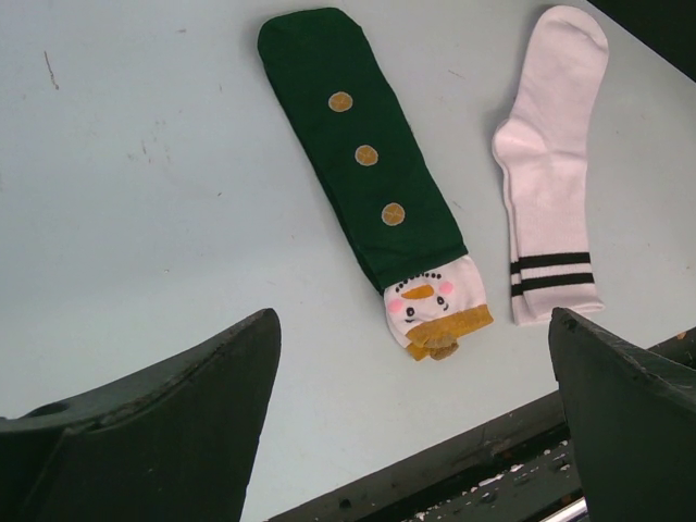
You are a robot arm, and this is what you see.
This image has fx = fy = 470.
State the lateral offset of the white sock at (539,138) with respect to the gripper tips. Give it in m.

Right: 0.105 meters

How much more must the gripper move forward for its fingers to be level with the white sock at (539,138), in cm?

25.2 centimeters

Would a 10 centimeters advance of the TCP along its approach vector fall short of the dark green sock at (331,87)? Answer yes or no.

Yes

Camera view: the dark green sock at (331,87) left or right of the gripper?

Left

